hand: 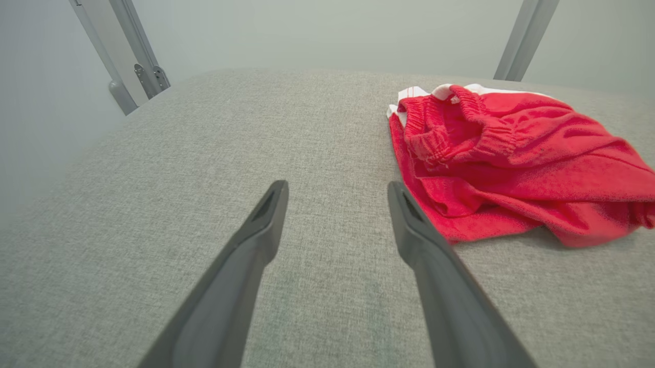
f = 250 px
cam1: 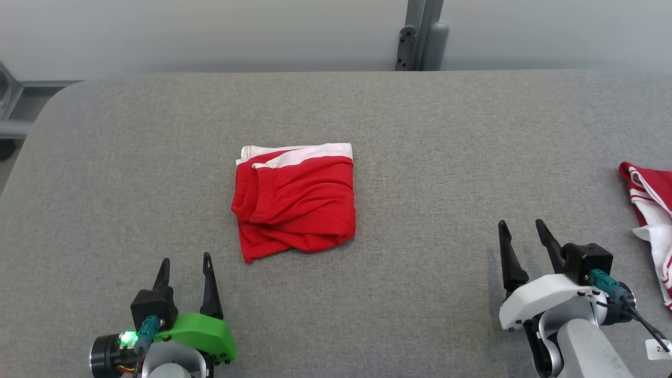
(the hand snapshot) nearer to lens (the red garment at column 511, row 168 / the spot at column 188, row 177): red garment at column 511, row 168
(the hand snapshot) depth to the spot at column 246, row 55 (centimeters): 68.8
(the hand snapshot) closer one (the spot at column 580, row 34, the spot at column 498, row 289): spot at column 498, row 289
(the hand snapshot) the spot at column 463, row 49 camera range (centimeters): 59.0
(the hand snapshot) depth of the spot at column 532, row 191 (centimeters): 14.6
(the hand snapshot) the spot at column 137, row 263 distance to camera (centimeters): 15.5
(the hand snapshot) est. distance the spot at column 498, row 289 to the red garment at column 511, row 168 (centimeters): 7.0
